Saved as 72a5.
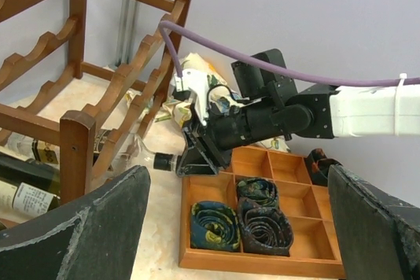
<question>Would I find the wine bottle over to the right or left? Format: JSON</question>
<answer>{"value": "left"}</answer>
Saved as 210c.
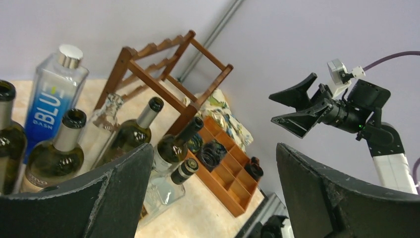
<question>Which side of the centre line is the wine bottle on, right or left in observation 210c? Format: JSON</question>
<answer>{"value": "left"}</answer>
